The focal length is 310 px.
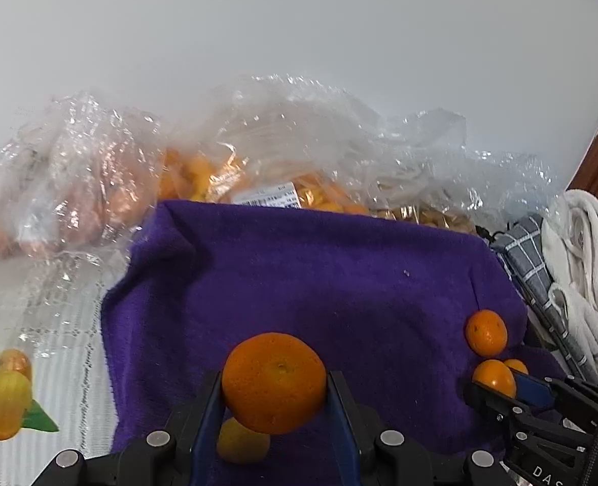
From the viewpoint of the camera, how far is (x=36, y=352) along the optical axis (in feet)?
0.470

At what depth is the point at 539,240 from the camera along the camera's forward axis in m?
0.351

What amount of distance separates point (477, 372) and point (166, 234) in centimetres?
23.6

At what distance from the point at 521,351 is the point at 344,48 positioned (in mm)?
346

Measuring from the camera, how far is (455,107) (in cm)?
34.5

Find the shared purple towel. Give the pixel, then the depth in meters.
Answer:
[330,278], 0.251 meters

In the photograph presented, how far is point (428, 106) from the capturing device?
1.117 feet

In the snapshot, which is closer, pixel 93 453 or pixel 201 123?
pixel 93 453

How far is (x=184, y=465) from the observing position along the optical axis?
0.188 ft

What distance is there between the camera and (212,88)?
0.886 feet

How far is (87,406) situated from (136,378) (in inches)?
2.12

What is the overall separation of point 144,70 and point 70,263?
0.199 metres

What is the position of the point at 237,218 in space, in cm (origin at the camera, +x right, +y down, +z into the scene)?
(-4.7, -1.9, 23.9)

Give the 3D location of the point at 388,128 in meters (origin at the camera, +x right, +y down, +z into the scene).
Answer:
(0.090, -0.117, 0.291)

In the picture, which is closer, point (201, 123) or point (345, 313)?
point (345, 313)

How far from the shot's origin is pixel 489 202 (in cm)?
28.4

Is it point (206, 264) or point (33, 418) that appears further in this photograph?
point (206, 264)

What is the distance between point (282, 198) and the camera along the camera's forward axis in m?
0.269
